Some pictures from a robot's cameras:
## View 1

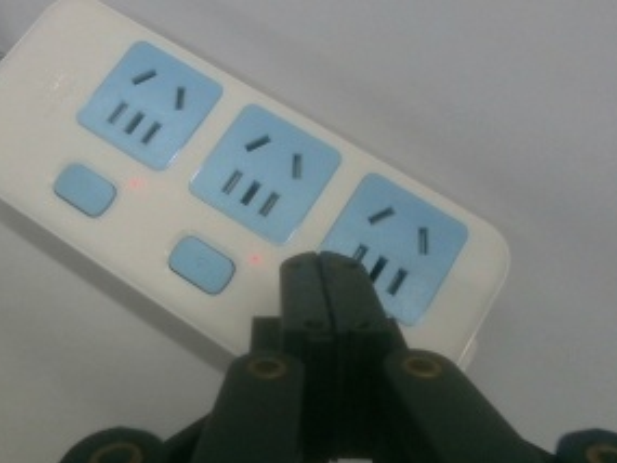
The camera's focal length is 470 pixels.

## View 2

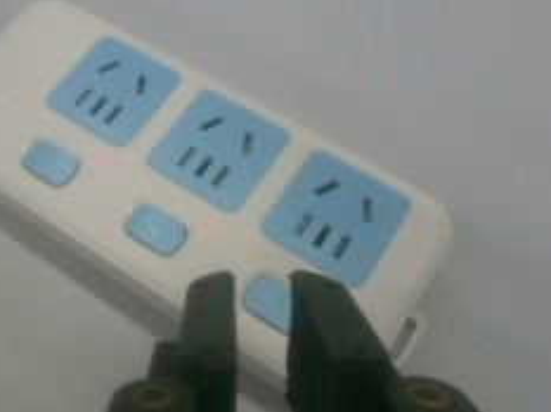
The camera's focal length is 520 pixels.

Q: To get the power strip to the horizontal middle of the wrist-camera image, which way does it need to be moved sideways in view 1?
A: Right
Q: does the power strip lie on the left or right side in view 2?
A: Left
